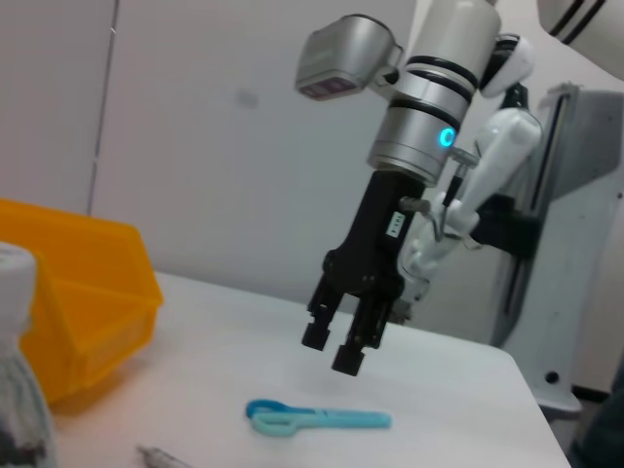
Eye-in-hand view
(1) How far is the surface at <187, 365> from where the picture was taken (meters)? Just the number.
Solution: 0.539
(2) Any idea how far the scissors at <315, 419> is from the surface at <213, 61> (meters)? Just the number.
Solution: 0.527
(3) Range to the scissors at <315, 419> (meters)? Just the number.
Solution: 0.466
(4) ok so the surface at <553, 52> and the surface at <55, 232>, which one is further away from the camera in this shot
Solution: surface at <553, 52>
